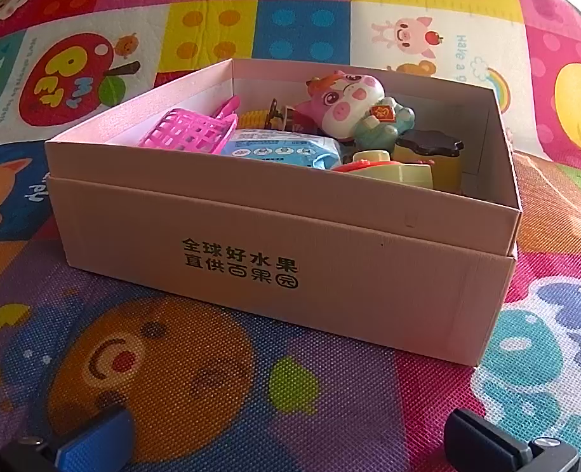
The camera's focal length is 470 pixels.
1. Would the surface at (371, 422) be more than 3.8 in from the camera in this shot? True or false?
True.
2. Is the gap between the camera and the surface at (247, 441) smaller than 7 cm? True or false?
False.
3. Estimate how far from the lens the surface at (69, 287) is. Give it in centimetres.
Its depth is about 21 cm.
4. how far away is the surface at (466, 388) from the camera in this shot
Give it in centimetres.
It's about 16 cm away.
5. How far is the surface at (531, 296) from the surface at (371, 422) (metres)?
The distance is about 0.11 m.
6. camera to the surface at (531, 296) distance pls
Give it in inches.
Somewhere near 8 in.
